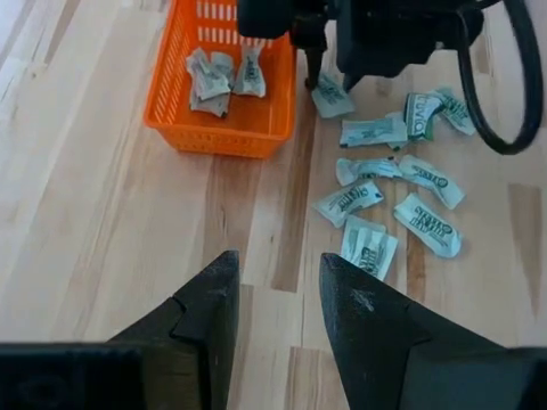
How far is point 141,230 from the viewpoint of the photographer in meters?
0.293

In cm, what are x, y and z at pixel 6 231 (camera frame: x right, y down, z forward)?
(-21.4, 2.2, 28.1)

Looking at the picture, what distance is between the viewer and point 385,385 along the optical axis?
0.068 meters

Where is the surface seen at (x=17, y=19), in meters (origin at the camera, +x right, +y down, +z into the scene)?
(-0.262, -0.190, 0.361)

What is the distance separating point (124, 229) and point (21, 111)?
0.156 m

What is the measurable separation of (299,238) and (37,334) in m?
0.210

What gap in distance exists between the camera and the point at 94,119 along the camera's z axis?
0.327 metres

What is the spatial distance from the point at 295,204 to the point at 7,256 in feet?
0.767

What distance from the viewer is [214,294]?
7.7 centimetres

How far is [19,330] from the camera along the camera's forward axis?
0.255 metres

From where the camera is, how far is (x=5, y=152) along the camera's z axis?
306 mm

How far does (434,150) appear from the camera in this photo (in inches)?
13.78

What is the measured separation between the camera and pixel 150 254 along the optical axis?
0.287m

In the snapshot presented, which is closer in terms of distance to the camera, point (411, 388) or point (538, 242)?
point (411, 388)

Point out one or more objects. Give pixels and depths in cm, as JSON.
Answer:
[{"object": "bin", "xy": [220, 74], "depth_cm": 33.7}]

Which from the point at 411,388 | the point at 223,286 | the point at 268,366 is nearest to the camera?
the point at 411,388

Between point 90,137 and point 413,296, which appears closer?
point 413,296

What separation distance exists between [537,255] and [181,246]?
0.971ft
